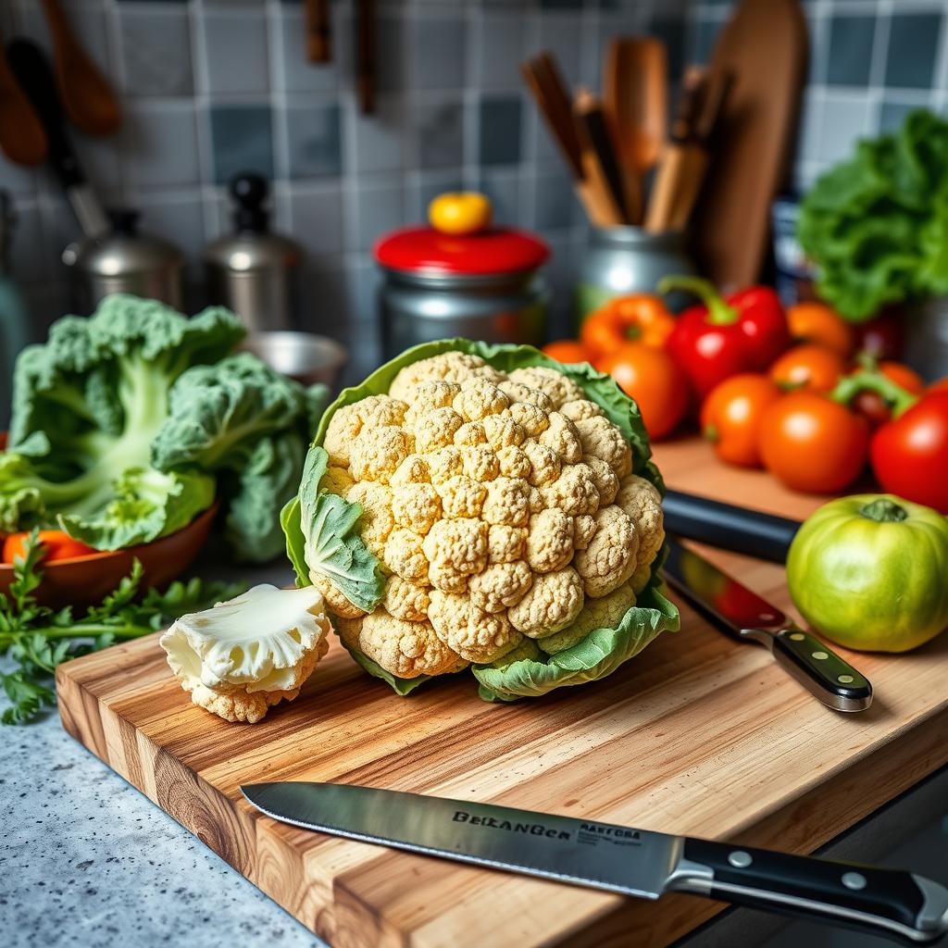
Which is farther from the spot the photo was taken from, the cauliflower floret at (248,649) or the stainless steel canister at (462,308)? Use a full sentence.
Comparing how far the cauliflower floret at (248,649) and the stainless steel canister at (462,308) are from the camera, the farther is the stainless steel canister.
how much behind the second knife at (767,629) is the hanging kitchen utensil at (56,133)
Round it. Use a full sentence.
The additional distance from the camera to the hanging kitchen utensil at (56,133), beyond the second knife at (767,629), is 24 centimeters.
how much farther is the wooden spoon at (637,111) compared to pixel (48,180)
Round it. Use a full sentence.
Taking pixel (48,180) as the reference, the wooden spoon at (637,111) is farther away by 21 centimeters.
